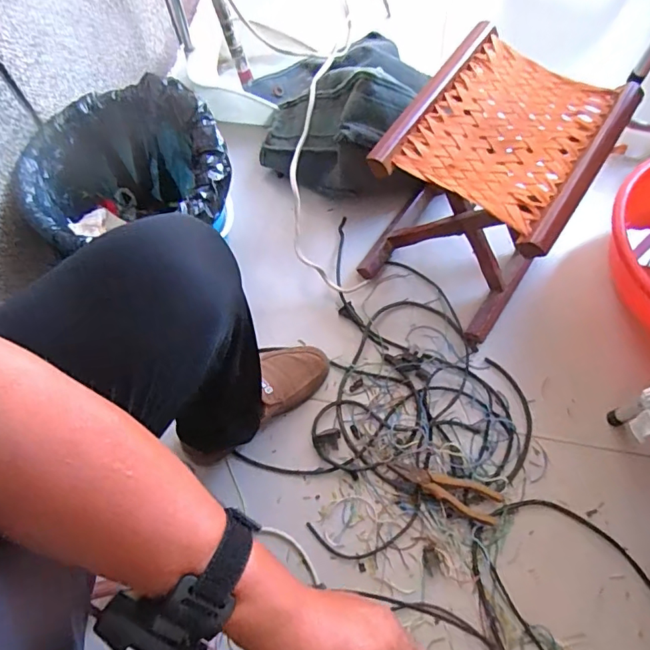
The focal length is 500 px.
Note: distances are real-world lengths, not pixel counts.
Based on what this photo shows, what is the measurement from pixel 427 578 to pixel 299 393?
0.318 m

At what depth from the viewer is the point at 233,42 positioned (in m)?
0.989

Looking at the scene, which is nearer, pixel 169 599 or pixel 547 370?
pixel 169 599

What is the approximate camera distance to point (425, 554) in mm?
710

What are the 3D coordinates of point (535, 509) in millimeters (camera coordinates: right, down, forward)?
(309, 271, 731)

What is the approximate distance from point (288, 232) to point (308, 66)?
0.385 meters

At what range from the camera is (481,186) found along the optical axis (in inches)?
24.80

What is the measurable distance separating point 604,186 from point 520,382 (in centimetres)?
46.2

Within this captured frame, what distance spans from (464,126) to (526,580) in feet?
2.039

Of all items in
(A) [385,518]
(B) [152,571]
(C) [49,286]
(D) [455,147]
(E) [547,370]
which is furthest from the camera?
(E) [547,370]

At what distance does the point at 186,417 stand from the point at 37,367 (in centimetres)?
30.6

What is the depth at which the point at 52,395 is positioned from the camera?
0.257m

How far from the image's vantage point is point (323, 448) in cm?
77.3

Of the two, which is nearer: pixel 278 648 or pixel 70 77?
pixel 278 648

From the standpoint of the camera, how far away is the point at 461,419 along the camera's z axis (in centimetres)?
78.4

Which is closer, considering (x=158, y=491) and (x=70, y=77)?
(x=158, y=491)

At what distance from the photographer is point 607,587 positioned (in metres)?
0.685

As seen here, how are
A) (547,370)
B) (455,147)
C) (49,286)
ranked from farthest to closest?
(547,370), (455,147), (49,286)

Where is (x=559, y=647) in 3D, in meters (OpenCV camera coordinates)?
(0.311, 0.426, 0.660)

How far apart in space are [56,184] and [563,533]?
0.915 meters

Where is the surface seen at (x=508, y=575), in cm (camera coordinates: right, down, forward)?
(25.3, 34.5, 68.8)

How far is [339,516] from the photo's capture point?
73.8 centimetres

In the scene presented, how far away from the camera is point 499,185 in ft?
2.061
